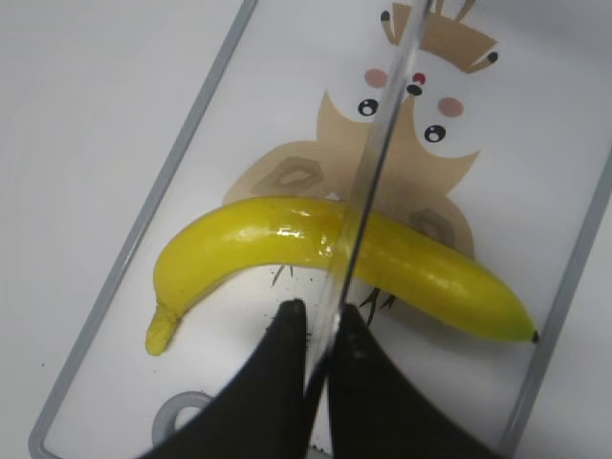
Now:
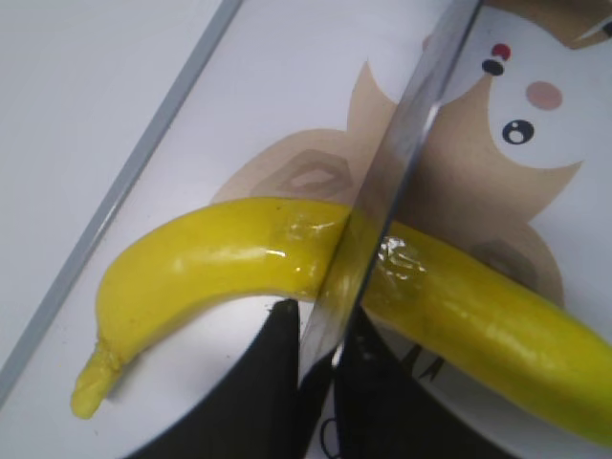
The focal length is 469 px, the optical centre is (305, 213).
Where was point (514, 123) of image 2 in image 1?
[432, 128]
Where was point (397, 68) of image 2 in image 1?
[348, 95]
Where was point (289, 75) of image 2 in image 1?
[272, 106]
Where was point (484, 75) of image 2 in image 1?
[408, 95]
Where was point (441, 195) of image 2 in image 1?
[385, 182]
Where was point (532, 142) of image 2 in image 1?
[444, 140]
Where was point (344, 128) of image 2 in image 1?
[315, 139]
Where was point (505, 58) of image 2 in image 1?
[422, 83]
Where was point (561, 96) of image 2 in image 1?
[463, 106]
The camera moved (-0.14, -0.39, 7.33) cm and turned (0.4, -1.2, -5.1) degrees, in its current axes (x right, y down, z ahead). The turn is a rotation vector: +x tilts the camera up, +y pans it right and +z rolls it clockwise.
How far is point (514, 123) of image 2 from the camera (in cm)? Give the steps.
Same point in image 1: (432, 128)
Lens distortion: small
Without the rotation = (432, 128) rotated by (-0.4, 1.2, 5.1) degrees = (449, 143)
Disparity in x = 449 - 514 = -65 px
Pixels from centre = 449 - 305 = 144 px
Depth = (focal length × move right - pixels from centre × move ahead) / disparity = (469 × (-0.14) - 144 × 7.33) / (-65) = (-65.66 - 1055.52) / (-65) = -1121.18 / (-65) = 17.2 cm
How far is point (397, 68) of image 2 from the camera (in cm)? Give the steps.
Same point in image 1: (348, 95)
Lens distortion: small
Without the rotation = (348, 95) rotated by (-0.4, 1.2, 5.1) degrees = (368, 103)
Disparity in y = 103 - 68 = 35 px
Pixels from centre = 103 - 213 = -110 px
Depth = (focal length × move down - pixels from centre × move ahead) / disparity = (469 × (-0.39) - (-110) × 7.33) / 35 = (-182.91 - (-806.3)) / 35 = 623.39 / 35 = 17.8 cm
